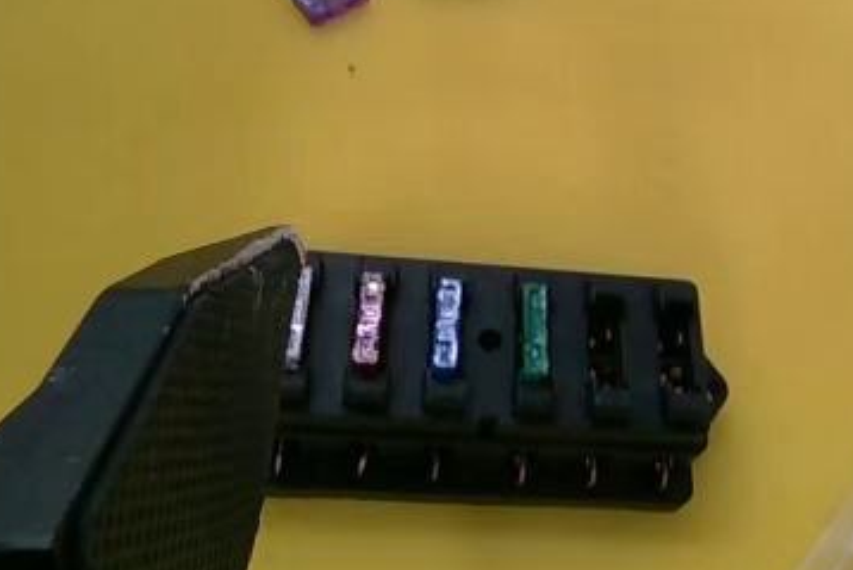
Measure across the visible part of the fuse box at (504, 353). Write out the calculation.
Physical size ~ 4.5 cm
Endpoints: (493, 497), (512, 269)
Apparent size = sqrt((512 - 493)**2 + (497 - 269)**2) = 229 px
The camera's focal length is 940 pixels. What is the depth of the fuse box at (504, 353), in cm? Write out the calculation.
Depth = focal length * physical size / apparent size = 940 * 4.5 / 229 = 18.5 cm
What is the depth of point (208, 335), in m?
0.075
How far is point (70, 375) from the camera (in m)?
0.066
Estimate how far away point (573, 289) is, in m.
0.192
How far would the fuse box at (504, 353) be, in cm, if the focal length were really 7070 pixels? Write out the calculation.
Depth = focal length * physical size / apparent size = 7070 * 4.5 / 229 = 138.9 cm
